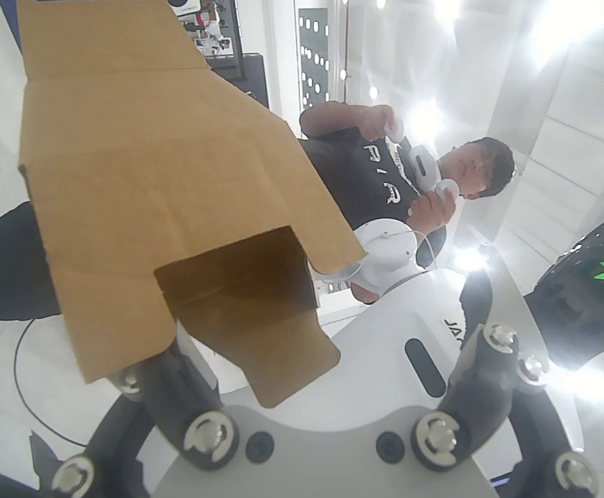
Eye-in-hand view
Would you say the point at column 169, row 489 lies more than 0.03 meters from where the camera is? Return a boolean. true
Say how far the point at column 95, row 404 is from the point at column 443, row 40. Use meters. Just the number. 6.48
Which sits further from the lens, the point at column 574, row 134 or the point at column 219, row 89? point at column 574, row 134
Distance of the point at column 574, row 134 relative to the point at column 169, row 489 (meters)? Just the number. 5.41
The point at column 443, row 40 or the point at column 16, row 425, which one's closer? point at column 16, row 425
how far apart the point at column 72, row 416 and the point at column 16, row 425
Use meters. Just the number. 0.87
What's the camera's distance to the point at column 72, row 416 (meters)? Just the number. 1.40
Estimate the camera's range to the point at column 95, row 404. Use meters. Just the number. 1.60
